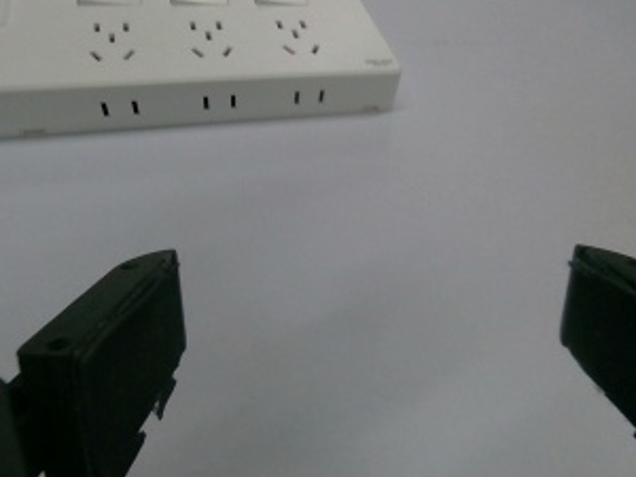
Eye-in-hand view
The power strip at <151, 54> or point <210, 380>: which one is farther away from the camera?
the power strip at <151, 54>
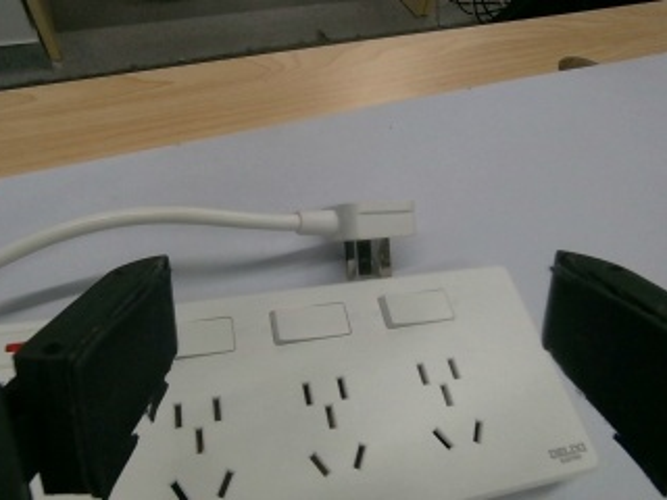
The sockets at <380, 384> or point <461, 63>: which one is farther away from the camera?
point <461, 63>
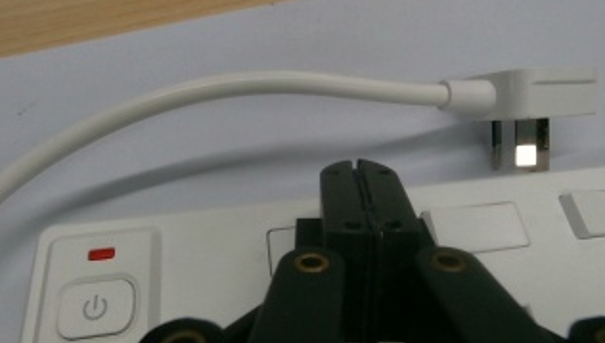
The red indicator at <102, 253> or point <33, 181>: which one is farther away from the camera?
point <33, 181>
